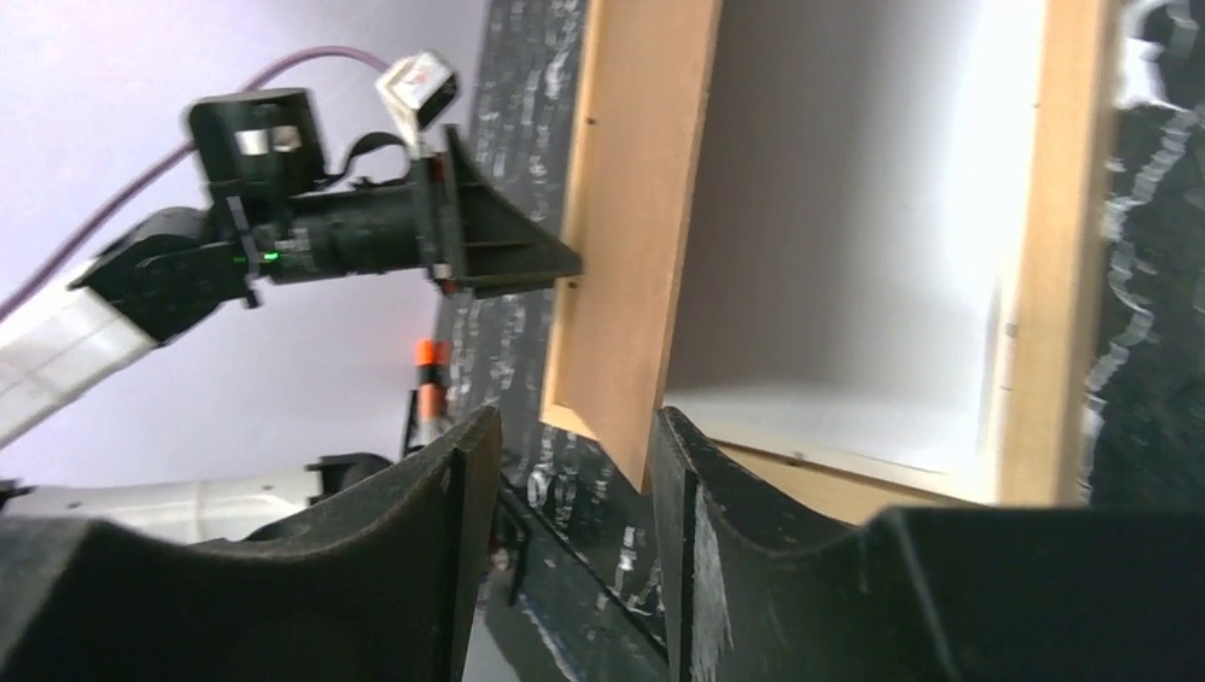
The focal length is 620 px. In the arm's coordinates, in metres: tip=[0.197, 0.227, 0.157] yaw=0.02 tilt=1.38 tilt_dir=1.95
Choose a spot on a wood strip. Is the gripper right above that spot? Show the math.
Wood strip: at (1073, 138)
Spot straight below the gripper: (922, 449)
Offset right in the picture ~ 0.066 m
Offset up in the picture ~ 0.085 m
Picture right, in the arm's axes = (cos(yaw), sin(yaw)) = (cos(0.02), sin(0.02)) = (1.000, 0.020)
Picture up, in the arm's axes = (-sin(yaw), cos(yaw)) = (-0.020, 1.000)
Move = offset right * picture right + offset up * picture up = 0.066 * (1.000, 0.020) + 0.085 * (-0.020, 1.000) = (0.064, 0.086) m
New position = tip + move = (0.197, 0.227) + (0.064, 0.086) = (0.261, 0.313) m
Distance to move = sqrt(0.064**2 + 0.086**2) = 0.107 m
Lined up (within 0.02 m)? 0.107 >= 0.02, so no
